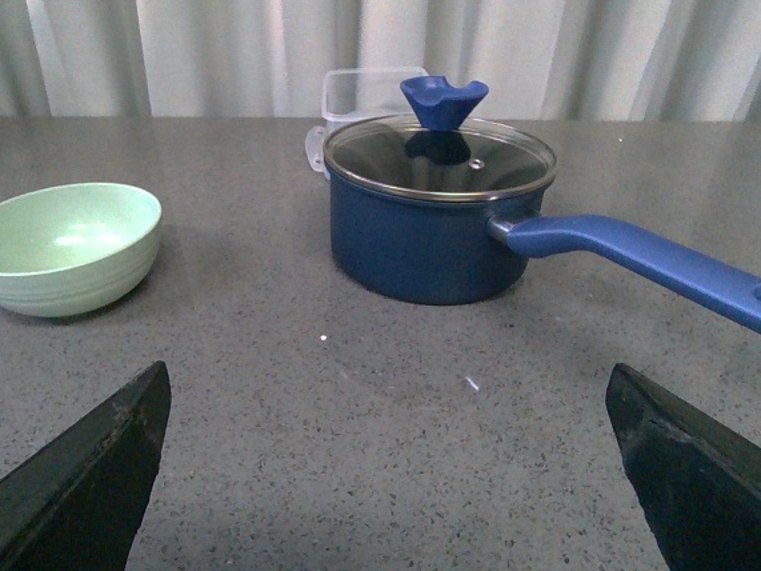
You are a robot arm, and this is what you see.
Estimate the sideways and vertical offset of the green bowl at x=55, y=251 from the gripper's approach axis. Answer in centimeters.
22.9 centimeters left, 13.4 centimeters down.

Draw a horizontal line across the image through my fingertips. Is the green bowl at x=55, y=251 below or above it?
Above.

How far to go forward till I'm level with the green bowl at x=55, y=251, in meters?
Approx. 0.285 meters.

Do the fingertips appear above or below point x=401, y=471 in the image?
Above.

